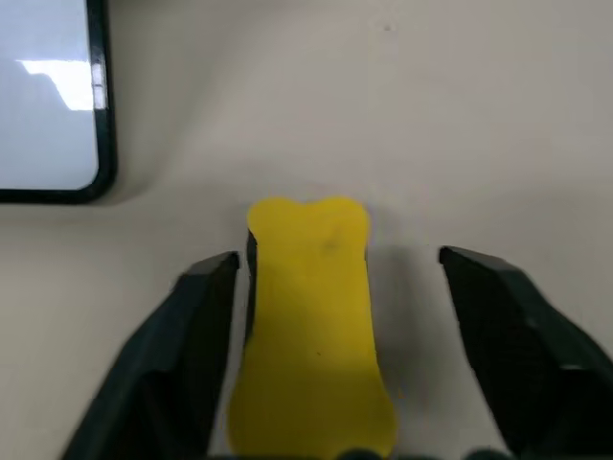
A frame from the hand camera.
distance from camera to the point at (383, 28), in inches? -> 6 inches
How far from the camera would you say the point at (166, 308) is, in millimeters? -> 70 millimeters
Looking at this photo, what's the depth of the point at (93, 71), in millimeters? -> 110 millimeters
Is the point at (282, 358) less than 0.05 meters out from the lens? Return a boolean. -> false
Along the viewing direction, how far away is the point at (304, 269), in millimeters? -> 100 millimeters
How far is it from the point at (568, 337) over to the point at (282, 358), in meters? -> 0.06 meters
